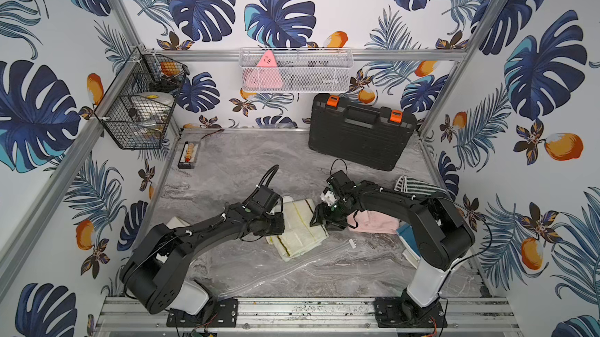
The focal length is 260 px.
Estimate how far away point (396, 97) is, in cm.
112.5
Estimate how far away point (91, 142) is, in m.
0.682
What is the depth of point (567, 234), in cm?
60.8
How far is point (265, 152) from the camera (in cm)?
115.9
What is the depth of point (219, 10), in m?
0.842
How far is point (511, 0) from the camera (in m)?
0.783
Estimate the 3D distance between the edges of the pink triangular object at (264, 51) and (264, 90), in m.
0.131
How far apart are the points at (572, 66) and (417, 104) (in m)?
0.560
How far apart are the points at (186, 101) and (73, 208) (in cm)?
63.2
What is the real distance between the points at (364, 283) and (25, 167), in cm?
91.7
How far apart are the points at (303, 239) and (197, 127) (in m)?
0.773
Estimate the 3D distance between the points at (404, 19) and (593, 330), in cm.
93.4
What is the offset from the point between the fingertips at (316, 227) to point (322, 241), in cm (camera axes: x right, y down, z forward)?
1.7, 4.0, -3.4
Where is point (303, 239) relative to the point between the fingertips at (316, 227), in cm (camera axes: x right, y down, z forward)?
-4.8, 2.9, -4.5
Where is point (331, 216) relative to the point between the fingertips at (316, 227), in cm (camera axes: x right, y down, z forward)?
3.6, -5.8, -8.6
